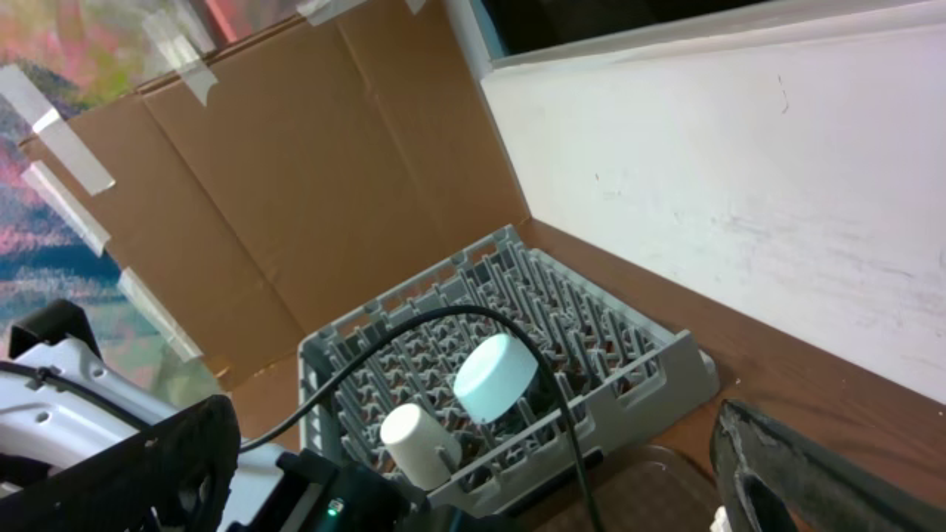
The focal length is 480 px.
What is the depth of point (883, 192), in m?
0.402
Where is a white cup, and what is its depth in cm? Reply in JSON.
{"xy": [416, 435], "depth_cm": 54.5}
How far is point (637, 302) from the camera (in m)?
0.761
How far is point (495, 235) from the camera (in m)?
0.940
